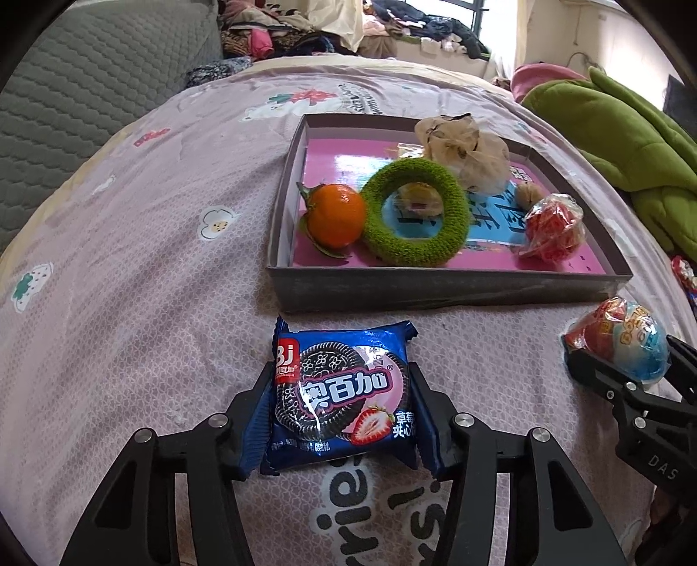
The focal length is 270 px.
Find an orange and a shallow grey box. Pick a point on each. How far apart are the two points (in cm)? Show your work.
Orange: at (335, 219), depth ≈ 14.2 cm
Shallow grey box: at (303, 289), depth ≈ 13.0 cm
Difference across the image ≈ 4.2 cm
Depth difference = 14.2 - 13.0 = 1.2 cm
Total distance = √(difference across the image² + depth difference²) = √(4.2² + 1.2²) = 4.4 cm
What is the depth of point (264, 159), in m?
0.226
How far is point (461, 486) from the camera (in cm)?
5.0
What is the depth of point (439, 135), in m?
0.155
